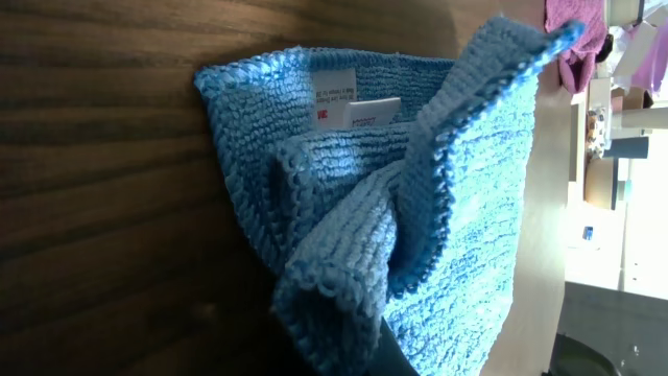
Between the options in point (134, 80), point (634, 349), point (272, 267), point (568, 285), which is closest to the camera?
point (134, 80)

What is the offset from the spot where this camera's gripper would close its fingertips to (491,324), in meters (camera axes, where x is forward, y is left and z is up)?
(0.027, -0.057, -0.016)

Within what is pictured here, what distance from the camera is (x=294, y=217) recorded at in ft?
0.25

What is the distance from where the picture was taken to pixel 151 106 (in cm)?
6.1

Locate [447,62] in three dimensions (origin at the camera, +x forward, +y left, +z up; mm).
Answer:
(140, -46, 52)

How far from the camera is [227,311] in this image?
0.08m

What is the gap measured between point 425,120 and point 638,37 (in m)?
1.39

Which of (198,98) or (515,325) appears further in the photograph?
(515,325)

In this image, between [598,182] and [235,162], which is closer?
[235,162]

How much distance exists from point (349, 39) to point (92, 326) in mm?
97

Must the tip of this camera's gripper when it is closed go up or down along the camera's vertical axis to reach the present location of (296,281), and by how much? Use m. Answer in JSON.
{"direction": "up", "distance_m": 0.018}

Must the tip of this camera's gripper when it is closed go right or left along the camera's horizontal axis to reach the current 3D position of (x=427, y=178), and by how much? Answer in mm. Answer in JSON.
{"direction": "right", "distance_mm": 21}

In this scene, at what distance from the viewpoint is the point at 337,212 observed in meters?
0.07

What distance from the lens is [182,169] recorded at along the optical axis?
0.07m

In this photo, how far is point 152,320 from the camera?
6.3 centimetres

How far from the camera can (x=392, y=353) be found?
0.202ft

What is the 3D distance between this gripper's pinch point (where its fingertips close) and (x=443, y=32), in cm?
13.8

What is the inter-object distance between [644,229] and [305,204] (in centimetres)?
345.8

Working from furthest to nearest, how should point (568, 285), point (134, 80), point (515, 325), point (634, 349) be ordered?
1. point (568, 285)
2. point (634, 349)
3. point (515, 325)
4. point (134, 80)

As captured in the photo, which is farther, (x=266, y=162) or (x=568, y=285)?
(x=568, y=285)

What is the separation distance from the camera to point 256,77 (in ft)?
0.24

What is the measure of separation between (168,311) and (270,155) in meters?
0.04

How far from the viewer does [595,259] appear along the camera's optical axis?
2782 mm

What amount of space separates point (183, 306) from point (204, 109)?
40 mm

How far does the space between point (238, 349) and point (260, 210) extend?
0.03m

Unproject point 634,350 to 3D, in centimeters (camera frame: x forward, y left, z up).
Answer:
(242.9, -214.9, -116.9)

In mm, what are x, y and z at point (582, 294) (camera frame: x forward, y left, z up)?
(2719, -1995, -854)
